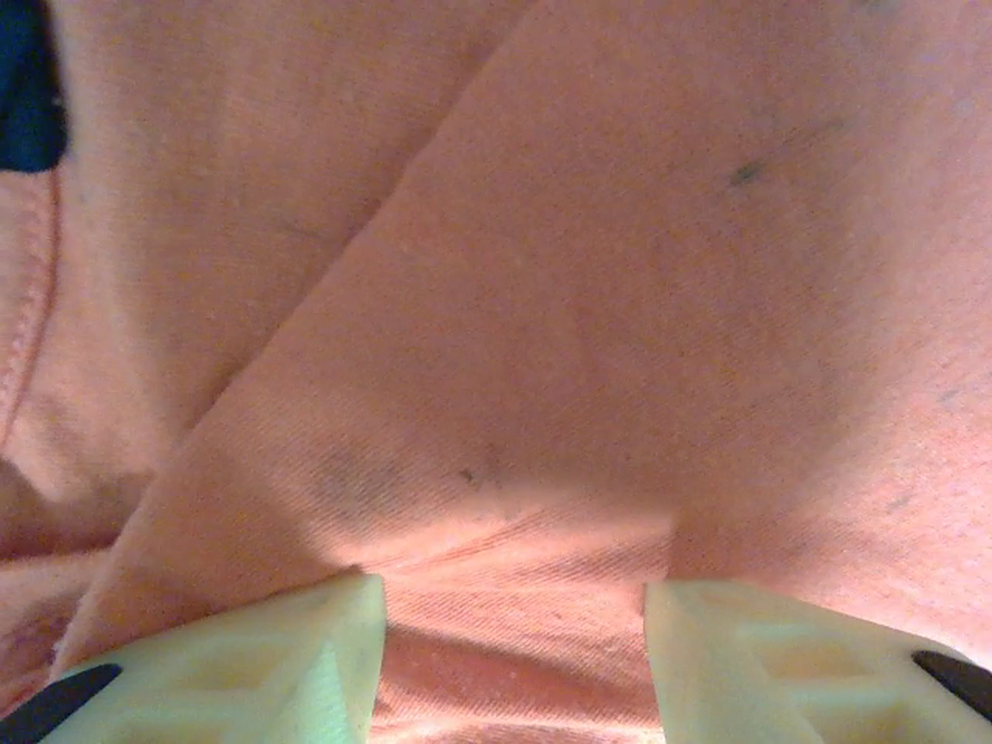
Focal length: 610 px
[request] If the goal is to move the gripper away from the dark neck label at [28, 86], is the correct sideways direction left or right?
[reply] right
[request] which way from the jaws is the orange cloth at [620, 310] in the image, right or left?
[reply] right
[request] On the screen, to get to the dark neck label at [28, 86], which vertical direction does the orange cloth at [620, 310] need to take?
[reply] up
